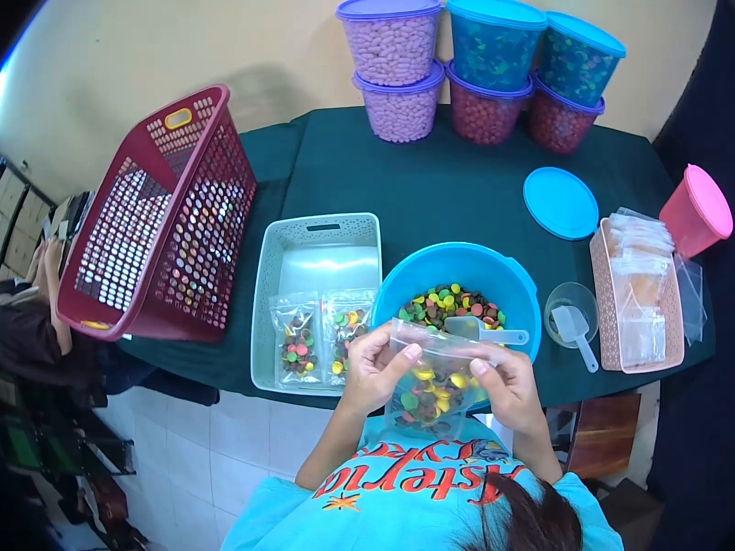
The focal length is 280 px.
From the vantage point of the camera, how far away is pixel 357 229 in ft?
1.798

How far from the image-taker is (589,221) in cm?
48.8

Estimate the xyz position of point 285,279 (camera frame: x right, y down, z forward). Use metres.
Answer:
(-0.171, 0.009, 0.574)

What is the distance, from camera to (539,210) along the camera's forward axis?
52.3cm

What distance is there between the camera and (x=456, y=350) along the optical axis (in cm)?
23.0

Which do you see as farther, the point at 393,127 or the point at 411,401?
the point at 393,127

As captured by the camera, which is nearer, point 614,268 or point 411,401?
point 411,401

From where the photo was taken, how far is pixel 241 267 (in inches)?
24.13

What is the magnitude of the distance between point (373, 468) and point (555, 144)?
77.5 cm

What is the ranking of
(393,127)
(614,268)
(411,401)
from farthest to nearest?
(393,127)
(614,268)
(411,401)

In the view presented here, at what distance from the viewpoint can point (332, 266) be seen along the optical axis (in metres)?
0.558

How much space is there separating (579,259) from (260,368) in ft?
2.208

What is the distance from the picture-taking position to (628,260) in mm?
374

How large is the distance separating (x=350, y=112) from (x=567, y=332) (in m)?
0.785

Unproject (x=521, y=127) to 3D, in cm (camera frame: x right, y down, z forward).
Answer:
(39.9, -39.1, 58.4)

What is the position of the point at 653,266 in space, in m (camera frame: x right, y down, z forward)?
(0.592, -0.013, 0.356)

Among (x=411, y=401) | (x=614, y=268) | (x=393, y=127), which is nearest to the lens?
(x=411, y=401)

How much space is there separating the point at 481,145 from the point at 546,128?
18.4 centimetres

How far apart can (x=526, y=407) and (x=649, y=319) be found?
497 millimetres

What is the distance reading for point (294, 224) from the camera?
545mm

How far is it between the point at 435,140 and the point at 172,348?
2.714ft

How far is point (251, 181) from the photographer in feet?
2.174
